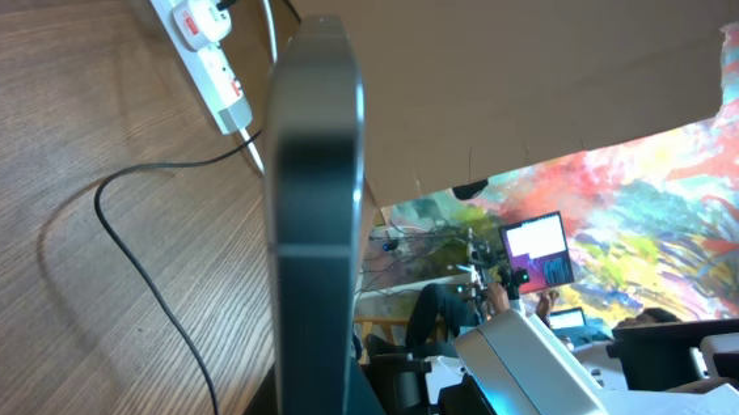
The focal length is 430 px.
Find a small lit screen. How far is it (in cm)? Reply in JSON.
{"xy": [537, 249], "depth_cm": 237.4}
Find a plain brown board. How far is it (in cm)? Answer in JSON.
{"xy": [530, 68], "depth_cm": 75.1}
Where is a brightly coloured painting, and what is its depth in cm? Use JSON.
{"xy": [647, 198], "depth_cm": 219.5}
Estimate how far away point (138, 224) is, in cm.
38.0
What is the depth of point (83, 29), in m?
0.372
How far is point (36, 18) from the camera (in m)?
0.334
